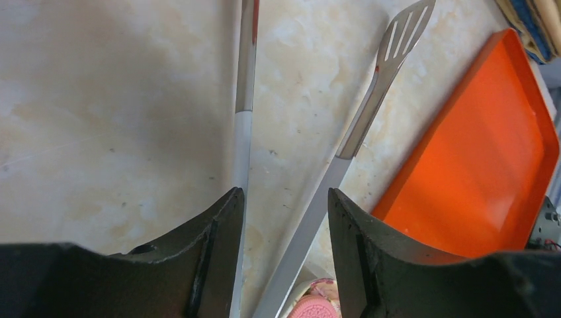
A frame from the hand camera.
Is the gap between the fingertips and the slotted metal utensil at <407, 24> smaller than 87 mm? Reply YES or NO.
NO

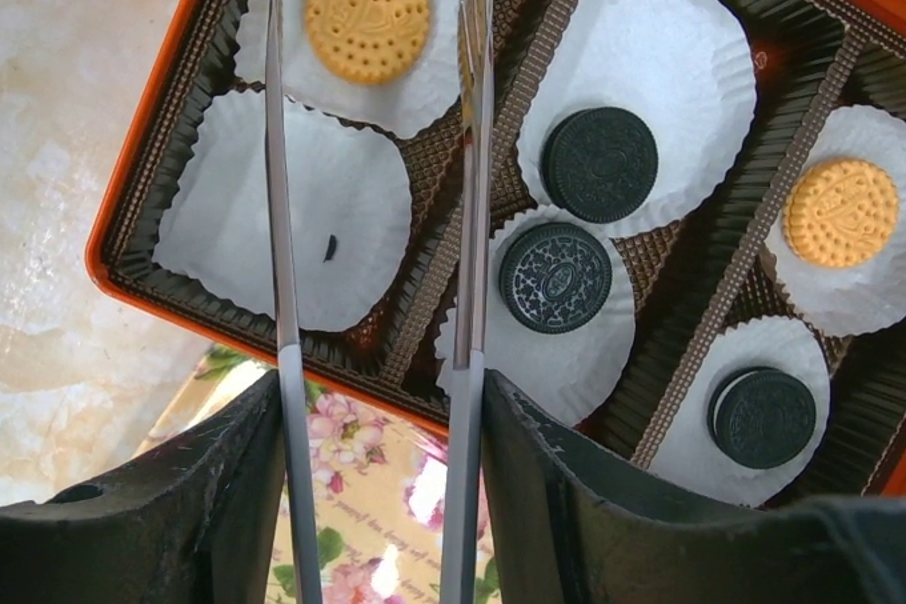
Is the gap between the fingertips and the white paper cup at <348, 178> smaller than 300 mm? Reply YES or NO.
YES

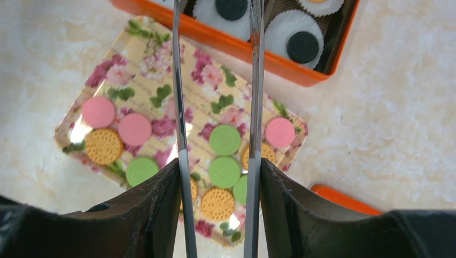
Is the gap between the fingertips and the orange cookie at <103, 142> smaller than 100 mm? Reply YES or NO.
NO

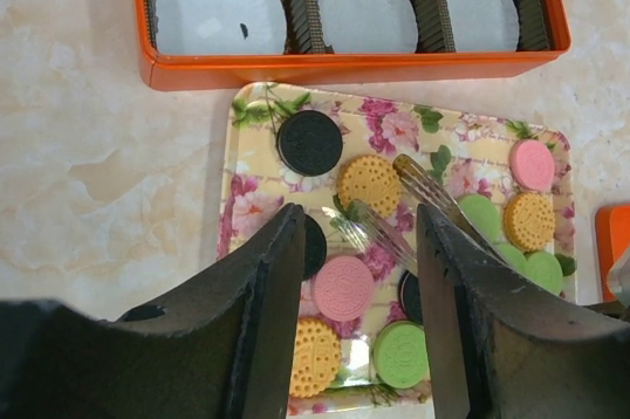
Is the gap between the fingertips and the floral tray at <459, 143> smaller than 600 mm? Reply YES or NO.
YES

